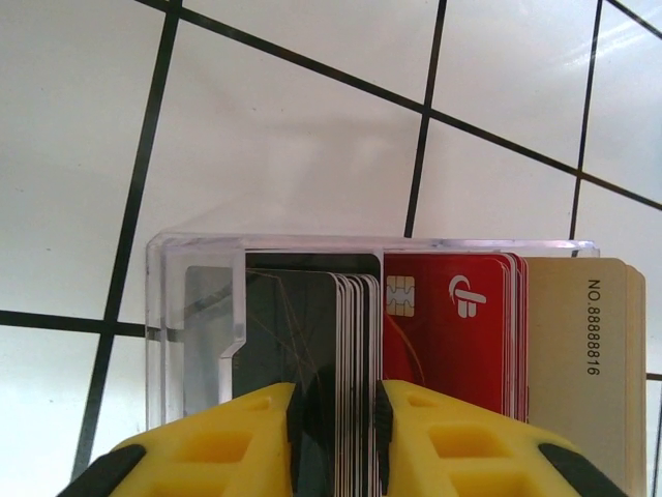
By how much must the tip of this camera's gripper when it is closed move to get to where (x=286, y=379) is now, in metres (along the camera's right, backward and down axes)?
(-0.012, -0.001, -0.005)

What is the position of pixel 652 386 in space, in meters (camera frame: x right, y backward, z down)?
(0.190, -0.239, 0.079)

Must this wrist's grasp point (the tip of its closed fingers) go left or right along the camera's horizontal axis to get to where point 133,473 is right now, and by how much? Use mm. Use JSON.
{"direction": "left", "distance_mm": 30}

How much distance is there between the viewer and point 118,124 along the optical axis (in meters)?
0.121

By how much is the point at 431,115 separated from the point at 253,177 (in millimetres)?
81

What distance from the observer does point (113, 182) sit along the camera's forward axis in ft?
0.394

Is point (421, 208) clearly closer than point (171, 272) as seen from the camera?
No

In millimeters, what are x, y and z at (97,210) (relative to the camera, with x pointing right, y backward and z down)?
(-68, -119, -12)

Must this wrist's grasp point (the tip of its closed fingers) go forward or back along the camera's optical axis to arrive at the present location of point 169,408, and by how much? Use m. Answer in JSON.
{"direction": "forward", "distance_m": 0.034}

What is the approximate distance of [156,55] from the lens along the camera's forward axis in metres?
0.125

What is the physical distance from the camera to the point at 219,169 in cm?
13.3

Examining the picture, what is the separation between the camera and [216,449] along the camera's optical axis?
0.069 meters

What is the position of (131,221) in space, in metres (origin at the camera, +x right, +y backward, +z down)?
(-0.060, -0.122, -0.010)

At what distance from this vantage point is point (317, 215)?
14.8 cm

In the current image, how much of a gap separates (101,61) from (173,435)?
0.108 metres

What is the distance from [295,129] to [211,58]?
35 millimetres

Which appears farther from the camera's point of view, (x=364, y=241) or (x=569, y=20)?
(x=569, y=20)

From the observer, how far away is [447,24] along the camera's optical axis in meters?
0.173

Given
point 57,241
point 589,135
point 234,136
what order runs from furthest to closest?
point 589,135
point 234,136
point 57,241

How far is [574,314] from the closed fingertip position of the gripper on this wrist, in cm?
6.6

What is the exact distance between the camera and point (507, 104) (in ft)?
0.617

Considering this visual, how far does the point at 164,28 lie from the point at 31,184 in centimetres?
6.1

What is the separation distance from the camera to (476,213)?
18.0cm

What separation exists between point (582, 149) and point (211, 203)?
191mm

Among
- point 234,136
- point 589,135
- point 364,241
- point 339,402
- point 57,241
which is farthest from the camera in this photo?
point 589,135

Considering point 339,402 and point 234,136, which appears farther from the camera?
point 234,136

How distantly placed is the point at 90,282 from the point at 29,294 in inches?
0.59
